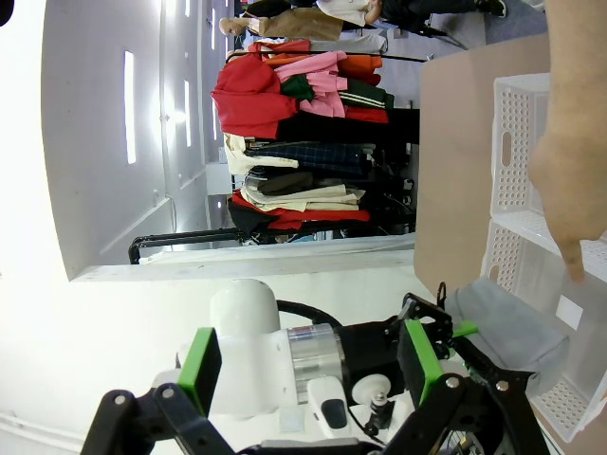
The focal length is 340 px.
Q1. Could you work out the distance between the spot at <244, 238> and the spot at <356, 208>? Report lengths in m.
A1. 0.73 meters

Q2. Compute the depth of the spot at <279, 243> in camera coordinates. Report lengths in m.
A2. 2.39 meters

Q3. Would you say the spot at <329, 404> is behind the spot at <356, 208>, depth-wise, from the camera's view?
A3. no

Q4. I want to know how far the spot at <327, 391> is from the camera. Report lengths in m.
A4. 0.31 meters

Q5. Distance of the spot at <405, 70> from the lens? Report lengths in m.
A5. 2.65 meters

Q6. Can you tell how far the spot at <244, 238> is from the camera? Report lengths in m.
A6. 2.17 meters

